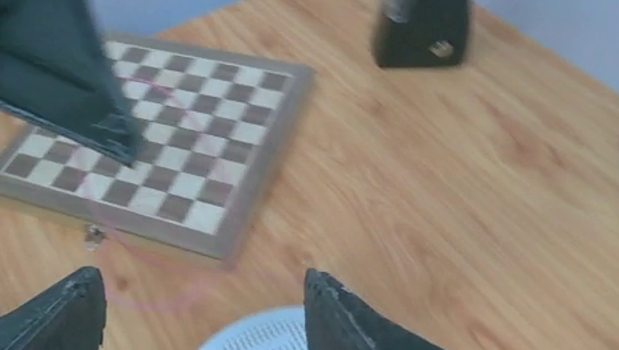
- In this picture, how far from the camera is point (x=105, y=248)?
A) 35.9cm
B) 81.5cm
C) 54.0cm
- C)
- In this picture, how far from the camera is point (x=56, y=163)?
A) 57.8cm
B) 100.6cm
- A)
- In this picture, how far from the camera is point (x=101, y=159)?
A) 15.7cm
B) 30.2cm
C) 8.1cm
D) 58.3cm
- D)
- In this picture, how far from the camera is point (x=182, y=122)?
A) 62.3cm
B) 121.0cm
C) 32.1cm
- A)
- In this picture, how far from the camera is point (x=66, y=269)?
A) 52.1cm
B) 8.2cm
C) 28.1cm
D) 15.2cm
- A)
- In this picture, how far from the camera is point (x=214, y=131)?
A) 101.2cm
B) 37.5cm
C) 61.6cm
- C)
